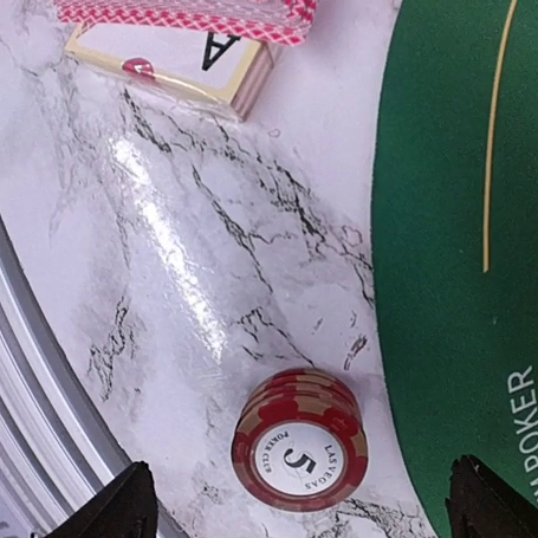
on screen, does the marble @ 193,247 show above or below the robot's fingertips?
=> The marble @ 193,247 appears above the robot's fingertips in the photo.
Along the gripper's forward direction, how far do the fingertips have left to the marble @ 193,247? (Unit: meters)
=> The marble @ 193,247: 0.059 m.
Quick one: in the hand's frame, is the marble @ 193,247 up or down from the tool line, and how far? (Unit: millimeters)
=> You'd move 41 mm up.
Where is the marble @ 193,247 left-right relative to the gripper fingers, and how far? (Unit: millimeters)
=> I'd say 35 mm to the left.
